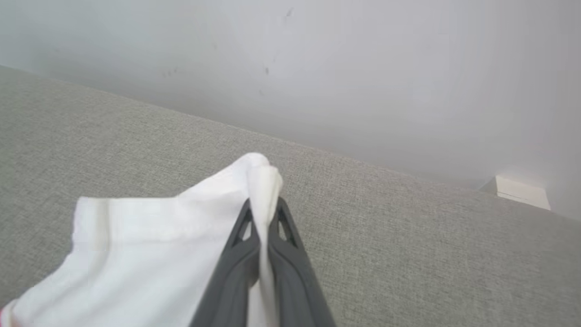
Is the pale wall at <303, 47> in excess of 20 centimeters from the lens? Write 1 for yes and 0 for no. 1
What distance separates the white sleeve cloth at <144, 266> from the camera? Approximately 16.7 centimeters.
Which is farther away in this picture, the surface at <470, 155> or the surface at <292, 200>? The surface at <470, 155> is deeper.
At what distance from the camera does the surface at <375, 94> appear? Looks like 42.7 centimeters.
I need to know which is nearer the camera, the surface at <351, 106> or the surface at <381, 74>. The surface at <381, 74> is closer to the camera.
